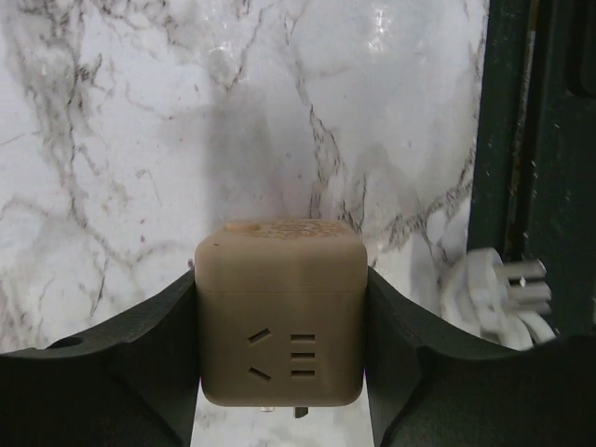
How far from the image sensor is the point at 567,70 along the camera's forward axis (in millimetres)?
174

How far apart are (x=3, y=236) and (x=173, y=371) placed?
0.14 m

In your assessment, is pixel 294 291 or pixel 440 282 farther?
pixel 440 282

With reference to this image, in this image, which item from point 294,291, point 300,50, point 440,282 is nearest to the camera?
point 294,291

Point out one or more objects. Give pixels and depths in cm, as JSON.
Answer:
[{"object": "brown cube adapter", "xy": [279, 316], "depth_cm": 11.1}, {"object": "white plug", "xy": [502, 293], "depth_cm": 14.9}]

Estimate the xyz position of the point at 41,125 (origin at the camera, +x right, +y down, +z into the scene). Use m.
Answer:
(-0.123, -0.049, 0.171)

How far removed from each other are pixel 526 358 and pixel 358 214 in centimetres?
14.4

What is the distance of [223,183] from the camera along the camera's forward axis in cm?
17.9

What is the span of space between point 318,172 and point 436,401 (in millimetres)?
131

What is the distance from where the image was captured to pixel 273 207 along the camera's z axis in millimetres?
182

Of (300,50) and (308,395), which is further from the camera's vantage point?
(300,50)

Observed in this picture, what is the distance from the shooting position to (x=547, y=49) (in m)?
0.17

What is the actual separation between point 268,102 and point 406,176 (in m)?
0.08

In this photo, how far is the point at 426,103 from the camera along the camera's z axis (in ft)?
0.57

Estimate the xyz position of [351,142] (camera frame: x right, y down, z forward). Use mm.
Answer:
(25, -41, 178)

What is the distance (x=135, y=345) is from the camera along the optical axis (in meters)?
0.08

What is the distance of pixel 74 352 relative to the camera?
0.06 meters

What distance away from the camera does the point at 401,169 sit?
18.1 centimetres
